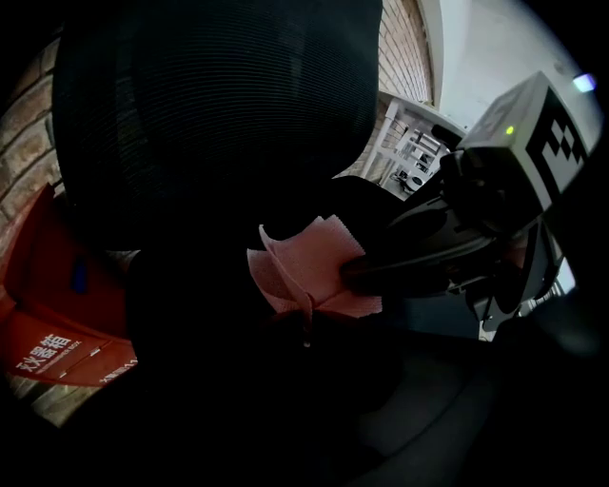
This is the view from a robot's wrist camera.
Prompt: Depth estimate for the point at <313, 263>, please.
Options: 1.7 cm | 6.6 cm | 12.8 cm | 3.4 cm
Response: 12.8 cm

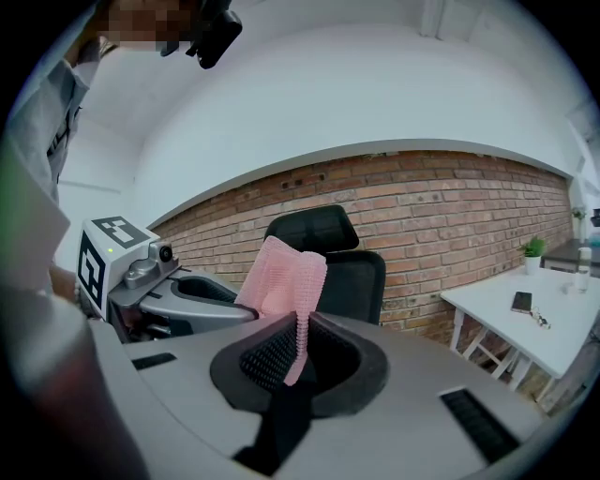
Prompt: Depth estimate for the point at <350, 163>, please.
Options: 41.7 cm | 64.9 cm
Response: 64.9 cm

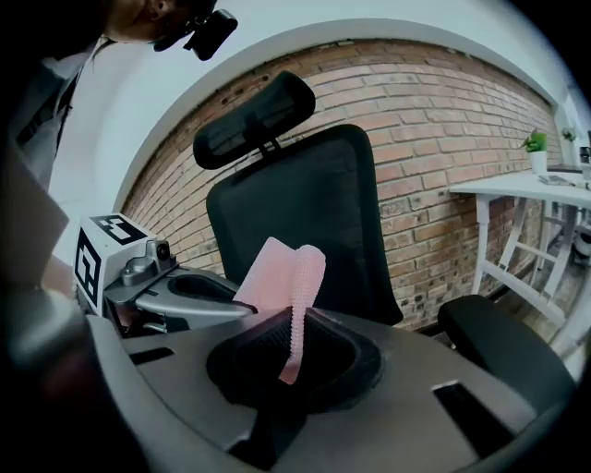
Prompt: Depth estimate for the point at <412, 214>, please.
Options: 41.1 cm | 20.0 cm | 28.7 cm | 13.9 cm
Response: 41.1 cm

